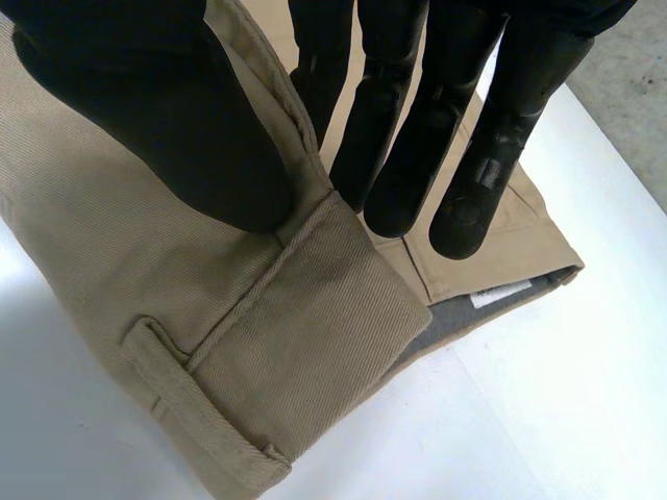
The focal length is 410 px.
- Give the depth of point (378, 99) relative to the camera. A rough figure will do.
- Depth: 136 millimetres.
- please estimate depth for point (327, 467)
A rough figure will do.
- Point (327, 467) sits about 170 millimetres away.
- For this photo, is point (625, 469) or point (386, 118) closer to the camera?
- Pretty sure it's point (386, 118).
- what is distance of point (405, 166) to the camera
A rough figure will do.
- Roughly 125 millimetres from the viewpoint.
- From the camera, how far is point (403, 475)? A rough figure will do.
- I'd estimate 185 millimetres.
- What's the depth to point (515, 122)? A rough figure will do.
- About 111 millimetres from the camera.
